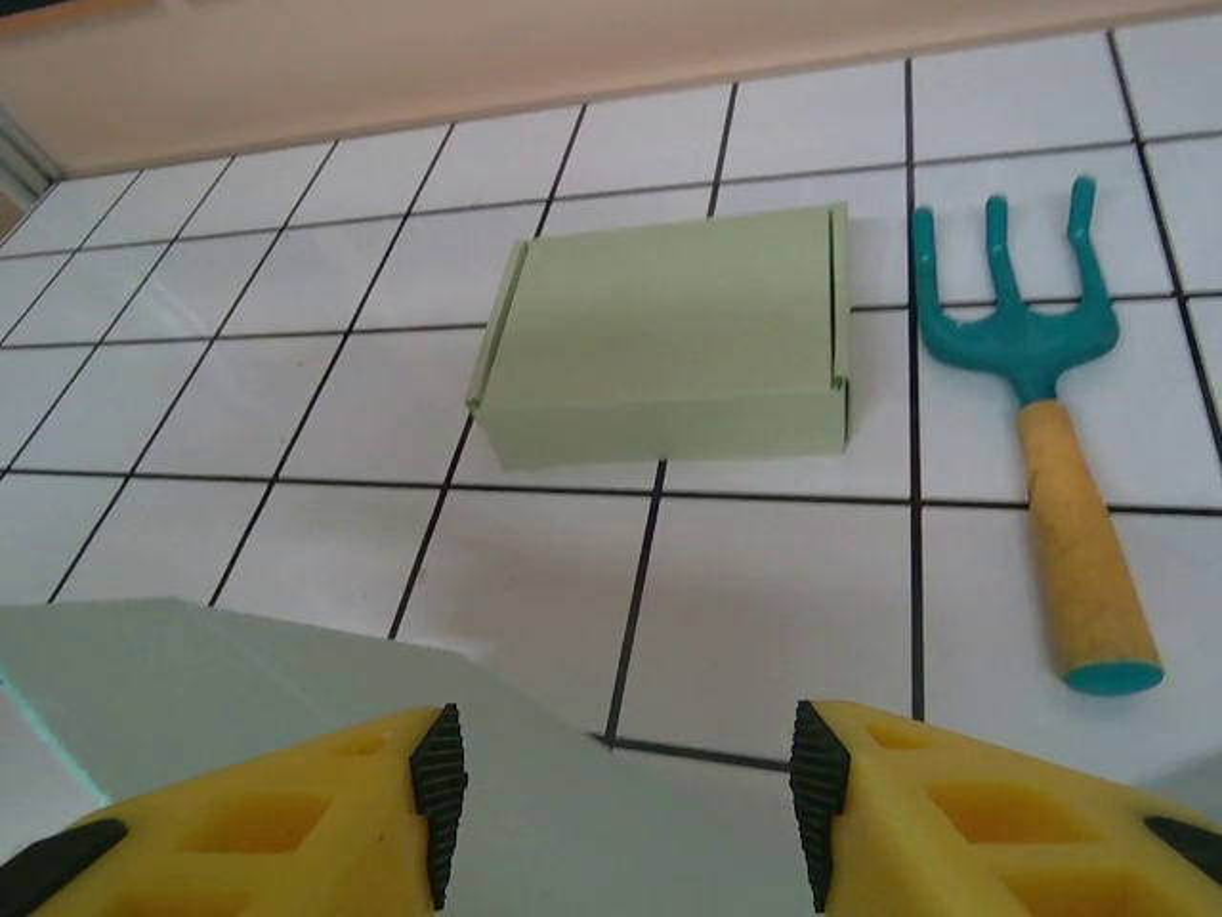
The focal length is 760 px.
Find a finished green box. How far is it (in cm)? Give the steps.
Pixel: (680, 339)
Endpoints: (483, 345), (849, 328)
Span in pixels = sqrt((849 - 483)^2 + (345 - 328)^2) = 366 px
Physical span ≈ 15.1 cm
Distance = focal length * physical span / span in pixels = 760 * 15.1 / 366 = 31.4 cm
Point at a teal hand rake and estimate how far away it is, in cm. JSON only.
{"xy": [1104, 644], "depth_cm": 21.3}
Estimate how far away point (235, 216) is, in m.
0.540
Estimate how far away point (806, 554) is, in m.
0.278
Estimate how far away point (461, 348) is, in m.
0.394
